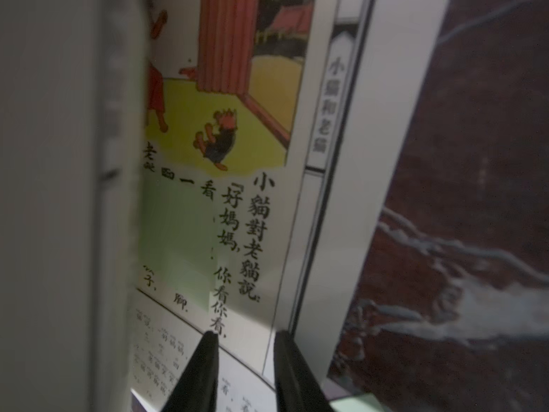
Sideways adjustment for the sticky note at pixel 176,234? Left 34 mm.
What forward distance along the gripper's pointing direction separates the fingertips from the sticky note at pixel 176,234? 34 mm.
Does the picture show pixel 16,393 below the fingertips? Yes.
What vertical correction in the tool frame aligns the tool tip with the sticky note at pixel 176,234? Up 26 mm.
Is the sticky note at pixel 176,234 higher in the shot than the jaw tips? Yes.
